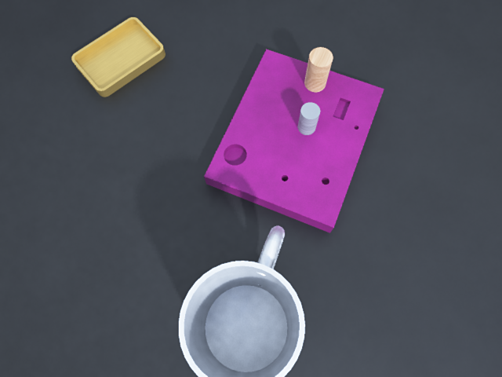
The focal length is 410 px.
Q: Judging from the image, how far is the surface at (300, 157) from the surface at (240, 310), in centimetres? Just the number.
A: 14
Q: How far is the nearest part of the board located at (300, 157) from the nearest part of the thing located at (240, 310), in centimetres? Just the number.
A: 4
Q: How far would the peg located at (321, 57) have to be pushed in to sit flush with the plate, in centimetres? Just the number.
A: 4
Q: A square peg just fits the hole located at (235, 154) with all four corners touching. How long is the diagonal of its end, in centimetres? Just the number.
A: 2
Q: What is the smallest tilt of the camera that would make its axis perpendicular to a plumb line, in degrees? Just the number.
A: 70
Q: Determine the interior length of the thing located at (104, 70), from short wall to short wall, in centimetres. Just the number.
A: 7
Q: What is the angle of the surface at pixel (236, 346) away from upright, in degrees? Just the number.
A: 90
